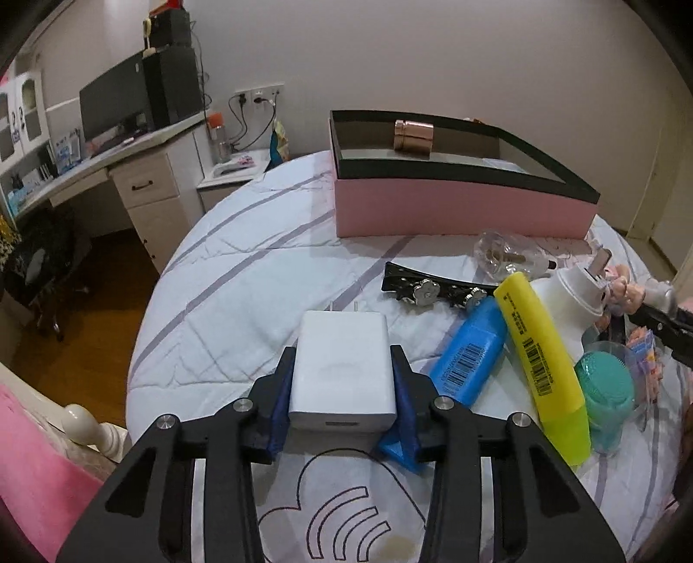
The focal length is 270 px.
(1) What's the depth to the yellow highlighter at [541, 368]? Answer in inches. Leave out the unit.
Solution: 3.6
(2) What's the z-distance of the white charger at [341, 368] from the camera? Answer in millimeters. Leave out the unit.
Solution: 96
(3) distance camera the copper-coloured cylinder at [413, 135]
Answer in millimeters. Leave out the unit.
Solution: 303
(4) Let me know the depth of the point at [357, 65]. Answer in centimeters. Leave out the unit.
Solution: 93.9
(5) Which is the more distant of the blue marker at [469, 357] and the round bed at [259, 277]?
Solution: round bed
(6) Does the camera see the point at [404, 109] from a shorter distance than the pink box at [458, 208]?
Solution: No
